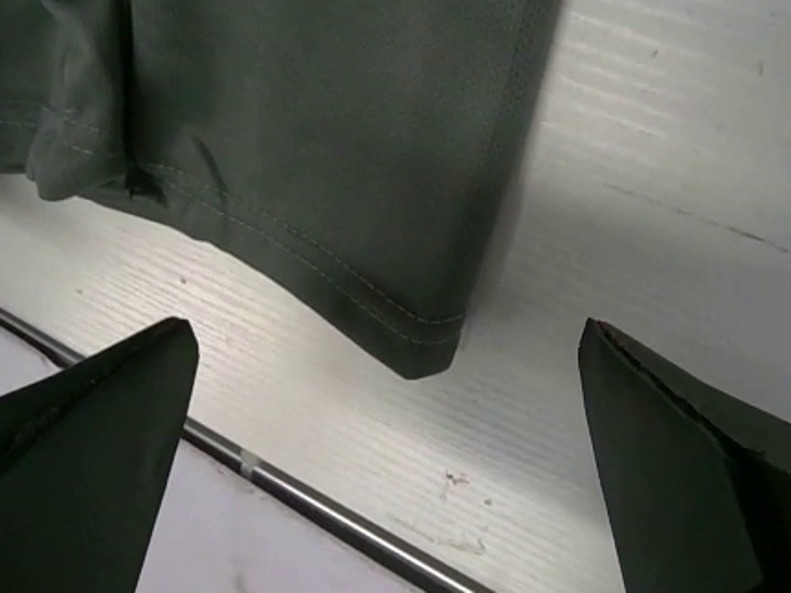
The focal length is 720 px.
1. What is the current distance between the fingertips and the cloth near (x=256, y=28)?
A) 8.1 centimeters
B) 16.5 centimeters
A
